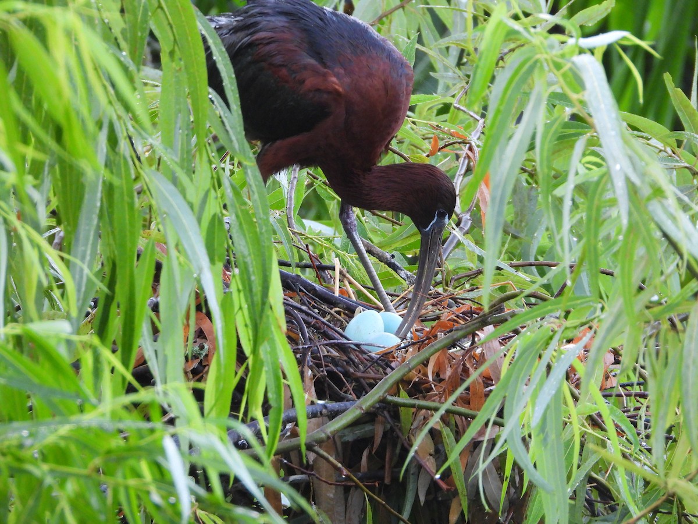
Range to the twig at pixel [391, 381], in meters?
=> 1.142 meters
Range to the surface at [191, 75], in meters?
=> 0.967 meters
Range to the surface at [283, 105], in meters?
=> 1.653 meters
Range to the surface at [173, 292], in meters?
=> 0.980 meters
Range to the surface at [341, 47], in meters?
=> 1.650 meters
